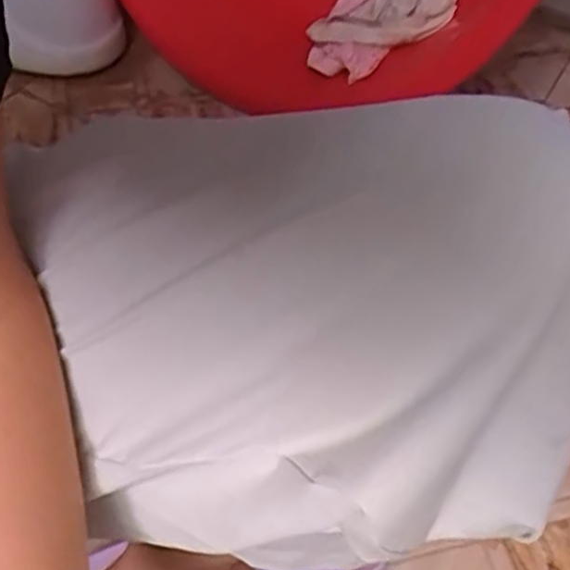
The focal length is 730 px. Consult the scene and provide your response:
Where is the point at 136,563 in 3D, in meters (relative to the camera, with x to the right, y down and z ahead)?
(-0.090, 0.169, 0.453)

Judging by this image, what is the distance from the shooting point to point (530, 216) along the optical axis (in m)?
0.237

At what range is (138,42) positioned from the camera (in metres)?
0.997

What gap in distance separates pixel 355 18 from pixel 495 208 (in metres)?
0.756

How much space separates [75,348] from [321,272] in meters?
0.121

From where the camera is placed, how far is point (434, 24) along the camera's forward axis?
884 mm

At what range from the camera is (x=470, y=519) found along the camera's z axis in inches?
11.12

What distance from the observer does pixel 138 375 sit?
11.95 inches

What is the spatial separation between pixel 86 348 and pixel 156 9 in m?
0.801

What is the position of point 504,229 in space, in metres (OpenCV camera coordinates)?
(0.072, -0.018, 0.239)

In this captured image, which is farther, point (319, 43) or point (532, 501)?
point (319, 43)

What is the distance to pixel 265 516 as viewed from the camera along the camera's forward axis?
0.284 m

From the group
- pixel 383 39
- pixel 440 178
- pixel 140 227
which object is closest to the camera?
pixel 440 178

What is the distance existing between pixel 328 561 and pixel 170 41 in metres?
0.805

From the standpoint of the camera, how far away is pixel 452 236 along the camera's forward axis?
24.5cm

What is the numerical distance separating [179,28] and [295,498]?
86.9 centimetres

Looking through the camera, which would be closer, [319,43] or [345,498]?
[345,498]

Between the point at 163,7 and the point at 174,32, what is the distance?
0.124 feet

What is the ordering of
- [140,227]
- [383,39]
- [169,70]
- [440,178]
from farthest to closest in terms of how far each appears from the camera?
[169,70], [383,39], [140,227], [440,178]

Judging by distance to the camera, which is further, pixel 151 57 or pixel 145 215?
pixel 151 57

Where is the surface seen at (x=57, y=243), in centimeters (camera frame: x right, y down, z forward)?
(-9.9, -1.8, 32.2)

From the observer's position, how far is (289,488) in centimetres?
27.1

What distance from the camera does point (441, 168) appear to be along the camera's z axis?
0.250 metres
